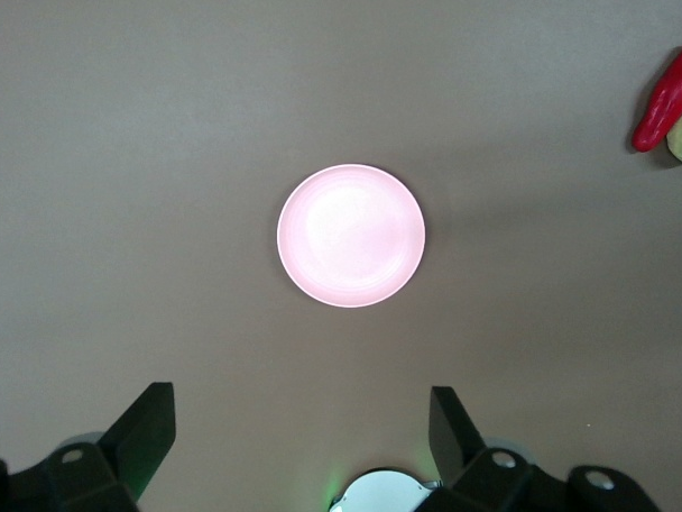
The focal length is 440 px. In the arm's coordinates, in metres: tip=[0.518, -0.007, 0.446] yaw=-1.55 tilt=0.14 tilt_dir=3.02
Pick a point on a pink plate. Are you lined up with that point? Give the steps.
Pink plate: pixel (351, 236)
Spot straight below the gripper: (328, 220)
Gap right in the picture ≈ 0.032 m
Gap up in the picture ≈ -0.024 m
Picture right, in the arm's axes = (cos(yaw), sin(yaw)) = (cos(-1.55), sin(-1.55)) = (0.021, -1.000)
Picture up, in the arm's axes = (-sin(yaw), cos(yaw)) = (1.000, 0.021)
Move = gap right × picture right + gap up × picture up = 0.032 × (0.021, -1.000) + (-0.024) × (1.000, 0.021) = (-0.023, -0.033) m
Goal = tip + move = (0.518, -0.007) + (-0.023, -0.033) = (0.495, -0.040) m
Distance to move = √((-0.023)² + (-0.033)²) = 0.040 m
Lined up (within 0.02 m)? 0.040 ≥ 0.02, so no
